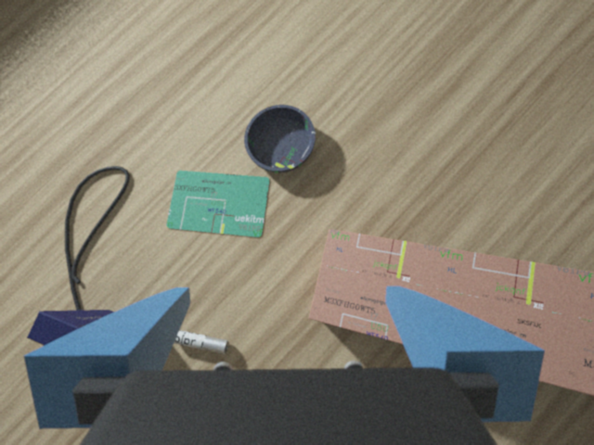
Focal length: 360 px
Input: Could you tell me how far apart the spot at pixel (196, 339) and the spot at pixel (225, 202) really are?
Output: 12 centimetres
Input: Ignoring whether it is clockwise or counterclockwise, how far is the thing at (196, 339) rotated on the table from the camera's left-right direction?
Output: 10°
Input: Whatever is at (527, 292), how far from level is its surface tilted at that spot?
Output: 14°
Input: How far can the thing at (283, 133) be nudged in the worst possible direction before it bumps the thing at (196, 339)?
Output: 14 centimetres
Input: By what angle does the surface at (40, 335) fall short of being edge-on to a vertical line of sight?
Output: 90°
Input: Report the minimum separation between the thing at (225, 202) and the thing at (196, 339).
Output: 8 centimetres
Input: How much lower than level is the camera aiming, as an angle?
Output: 76°
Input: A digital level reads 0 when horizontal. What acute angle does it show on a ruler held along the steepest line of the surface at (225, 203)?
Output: 0°
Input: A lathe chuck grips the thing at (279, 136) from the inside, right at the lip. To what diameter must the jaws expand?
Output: 6 centimetres
